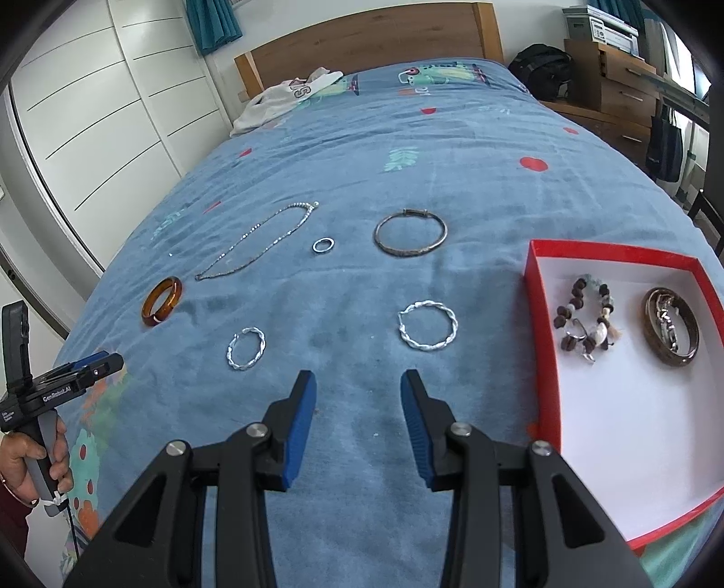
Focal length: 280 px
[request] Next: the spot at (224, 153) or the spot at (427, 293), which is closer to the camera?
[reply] the spot at (427, 293)
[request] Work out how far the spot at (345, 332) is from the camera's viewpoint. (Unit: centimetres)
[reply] 19.9 cm
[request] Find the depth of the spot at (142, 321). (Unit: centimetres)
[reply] 29.4 cm
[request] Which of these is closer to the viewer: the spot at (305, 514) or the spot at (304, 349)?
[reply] the spot at (305, 514)
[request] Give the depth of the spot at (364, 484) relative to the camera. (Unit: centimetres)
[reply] 13.0 cm
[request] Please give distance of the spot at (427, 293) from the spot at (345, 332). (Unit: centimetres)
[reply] 6.7 cm
